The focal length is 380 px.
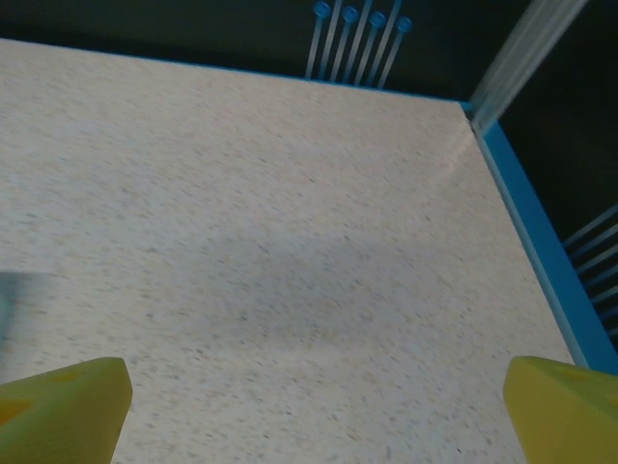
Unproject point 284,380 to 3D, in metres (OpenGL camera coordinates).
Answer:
(-0.020, -0.113, -0.295)

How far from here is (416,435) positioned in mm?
292

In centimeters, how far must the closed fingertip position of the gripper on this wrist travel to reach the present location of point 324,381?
22.3

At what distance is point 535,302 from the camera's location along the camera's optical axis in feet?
1.273

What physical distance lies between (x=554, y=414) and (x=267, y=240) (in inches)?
12.00

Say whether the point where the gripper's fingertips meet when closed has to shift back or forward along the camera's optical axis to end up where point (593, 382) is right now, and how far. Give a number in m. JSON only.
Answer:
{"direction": "back", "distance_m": 0.019}

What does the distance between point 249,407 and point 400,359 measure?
13.2cm

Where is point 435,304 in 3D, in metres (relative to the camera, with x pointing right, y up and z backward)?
(0.121, -0.066, -0.362)

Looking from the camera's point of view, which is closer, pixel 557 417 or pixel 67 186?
pixel 557 417

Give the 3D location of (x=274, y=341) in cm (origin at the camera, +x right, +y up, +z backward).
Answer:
(-2.9, -8.7, -31.1)

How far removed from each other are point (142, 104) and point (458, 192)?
387mm

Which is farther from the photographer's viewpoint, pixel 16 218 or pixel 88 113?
pixel 88 113

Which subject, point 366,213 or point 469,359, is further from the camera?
point 366,213

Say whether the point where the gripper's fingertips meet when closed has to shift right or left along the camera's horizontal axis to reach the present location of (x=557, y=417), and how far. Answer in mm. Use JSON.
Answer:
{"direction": "right", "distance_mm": 48}

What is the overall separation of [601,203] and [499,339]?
0.663 feet

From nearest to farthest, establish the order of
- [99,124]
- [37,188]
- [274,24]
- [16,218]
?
[16,218], [37,188], [99,124], [274,24]

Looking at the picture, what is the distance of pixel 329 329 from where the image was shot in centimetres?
32.7

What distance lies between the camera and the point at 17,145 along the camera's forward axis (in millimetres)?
367

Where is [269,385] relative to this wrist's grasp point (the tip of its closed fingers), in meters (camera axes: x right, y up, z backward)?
(-0.033, -0.081, -0.198)

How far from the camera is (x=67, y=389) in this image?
0.243 feet

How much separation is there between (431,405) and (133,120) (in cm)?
41.2

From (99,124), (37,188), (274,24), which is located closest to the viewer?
(37,188)

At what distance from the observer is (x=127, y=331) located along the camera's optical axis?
292mm

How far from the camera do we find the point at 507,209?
464 millimetres

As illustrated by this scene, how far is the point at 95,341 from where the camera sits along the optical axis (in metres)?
0.283

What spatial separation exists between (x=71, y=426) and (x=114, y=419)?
16 mm

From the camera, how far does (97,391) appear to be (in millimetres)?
82
